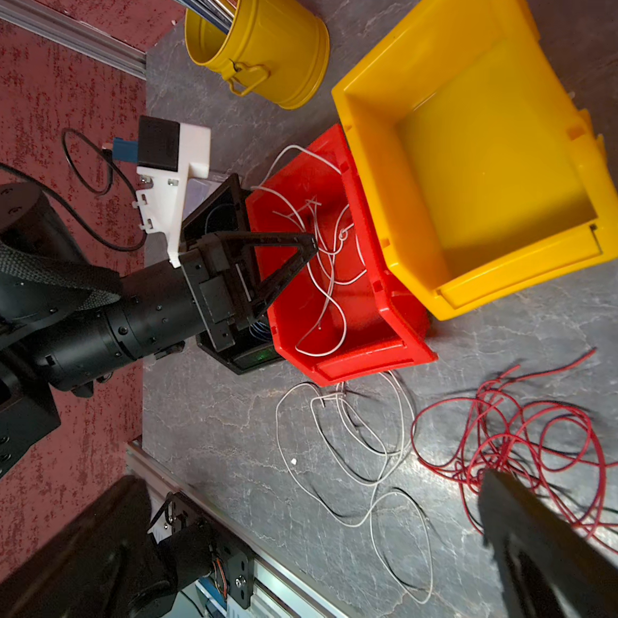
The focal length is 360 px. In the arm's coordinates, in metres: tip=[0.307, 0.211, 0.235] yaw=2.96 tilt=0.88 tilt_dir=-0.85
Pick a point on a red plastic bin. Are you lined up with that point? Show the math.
Red plastic bin: at (387, 317)
Where the gripper would land if it went straight down: (526, 376)
Gap right in the picture ≈ -0.067 m
Gap up in the picture ≈ 0.039 m
Picture right, in the arm's axes = (cos(yaw), sin(yaw)) = (cos(2.96), sin(2.96)) = (-0.984, 0.181)
Picture up, in the arm's axes = (-sin(yaw), cos(yaw)) = (-0.181, -0.984)
Move = gap right × picture right + gap up × picture up = -0.067 × (-0.984, 0.181) + 0.039 × (-0.181, -0.984) = (0.059, -0.051) m
New position = tip + move = (0.307, 0.211) + (0.059, -0.051) = (0.366, 0.160) m
Length of the move = √(0.059² + (-0.051)²) = 0.078 m
Lined up (within 0.02 m)? 0.078 ≥ 0.02, so no
